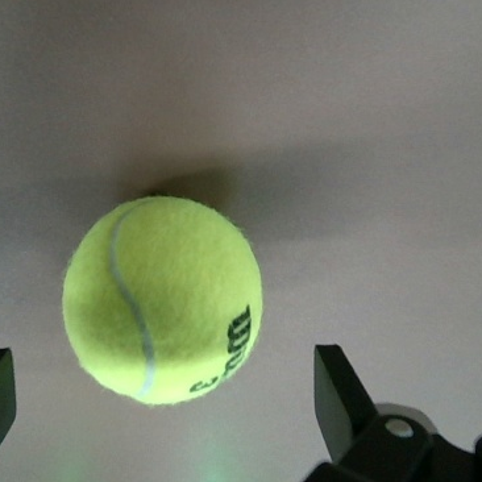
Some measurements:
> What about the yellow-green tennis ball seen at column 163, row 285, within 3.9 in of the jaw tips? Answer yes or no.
Yes.
